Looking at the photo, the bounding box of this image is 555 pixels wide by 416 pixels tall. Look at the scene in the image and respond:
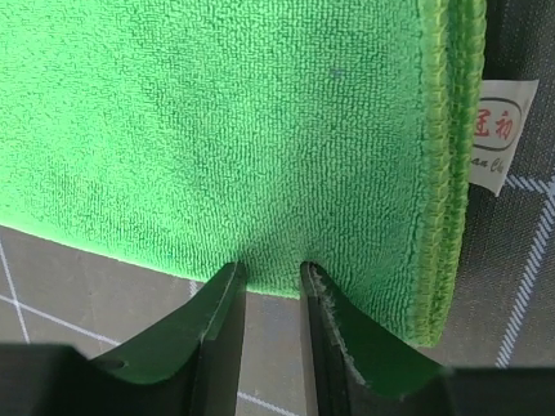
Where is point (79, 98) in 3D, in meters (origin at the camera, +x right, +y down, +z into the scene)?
(-0.058, -0.032, 0.148)

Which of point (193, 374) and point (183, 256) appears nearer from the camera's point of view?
point (193, 374)

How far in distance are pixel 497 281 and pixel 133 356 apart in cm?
9.6

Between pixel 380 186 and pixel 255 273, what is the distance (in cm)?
4.8

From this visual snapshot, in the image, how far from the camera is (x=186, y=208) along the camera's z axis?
146 mm

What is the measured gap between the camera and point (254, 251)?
142 millimetres

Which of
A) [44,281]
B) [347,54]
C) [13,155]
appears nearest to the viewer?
[347,54]

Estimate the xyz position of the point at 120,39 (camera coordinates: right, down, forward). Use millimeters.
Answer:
(-41, -44, 133)

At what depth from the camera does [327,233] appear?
0.129 metres

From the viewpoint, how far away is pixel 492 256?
0.421ft

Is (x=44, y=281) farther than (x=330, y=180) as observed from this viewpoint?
Yes

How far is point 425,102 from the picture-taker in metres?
0.104

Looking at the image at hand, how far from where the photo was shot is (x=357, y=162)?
0.384 feet

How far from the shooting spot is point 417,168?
11.0 centimetres

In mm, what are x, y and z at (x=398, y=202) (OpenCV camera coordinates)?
(28, -1, 116)

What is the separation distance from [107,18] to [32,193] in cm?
7.2

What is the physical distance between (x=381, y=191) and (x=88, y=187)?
0.095m

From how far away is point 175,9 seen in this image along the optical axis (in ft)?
0.400

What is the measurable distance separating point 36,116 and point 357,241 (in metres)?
0.108

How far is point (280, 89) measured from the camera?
0.387ft

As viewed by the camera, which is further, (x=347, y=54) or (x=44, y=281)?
(x=44, y=281)

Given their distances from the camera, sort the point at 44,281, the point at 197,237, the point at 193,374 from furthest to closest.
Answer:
the point at 44,281, the point at 197,237, the point at 193,374
